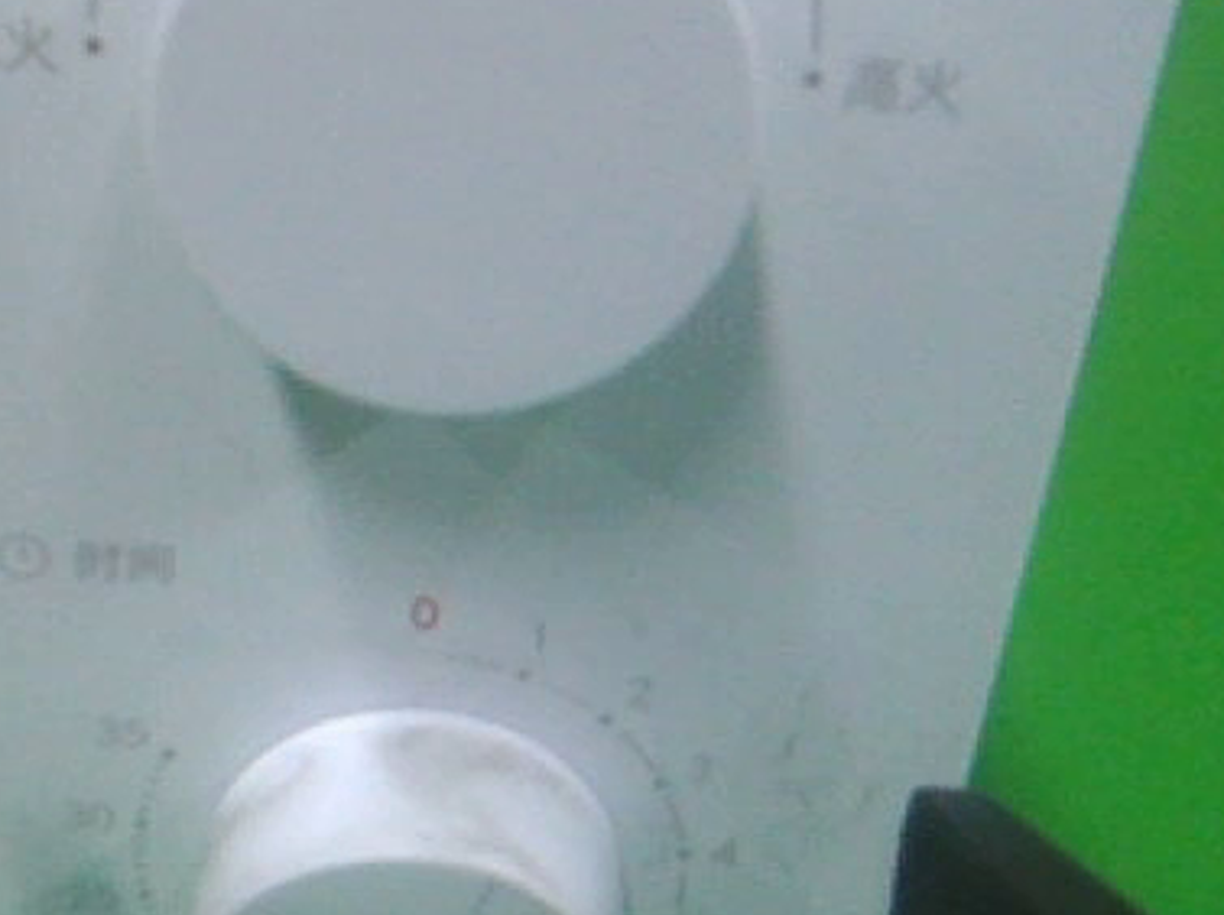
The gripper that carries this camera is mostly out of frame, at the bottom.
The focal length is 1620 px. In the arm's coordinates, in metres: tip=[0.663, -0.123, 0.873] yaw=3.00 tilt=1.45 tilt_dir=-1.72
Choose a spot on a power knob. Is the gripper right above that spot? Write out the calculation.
Power knob: at (449, 89)
Going straight down, the gripper lands at: (446, 887)
Gap right in the picture ≈ -0.004 m
Gap up in the picture ≈ 0.000 m
Picture right, in the arm's axes = (cos(yaw), sin(yaw)) = (cos(3.00), sin(3.00)) = (-0.990, 0.141)
Picture up, in the arm's axes = (-sin(yaw), cos(yaw)) = (-0.141, -0.990)
Move = gap right × picture right + gap up × picture up = -0.004 × (-0.990, 0.141) + 0.000 × (-0.141, -0.990) = (0.004, -0.001) m
Goal = tip + move = (0.663, -0.123) + (0.004, -0.001) = (0.667, -0.124) m
Length of the move = √(0.004² + (-0.001)²) = 0.004 m
Lined up (within 0.02 m)? 0.004 < 0.02, so yes
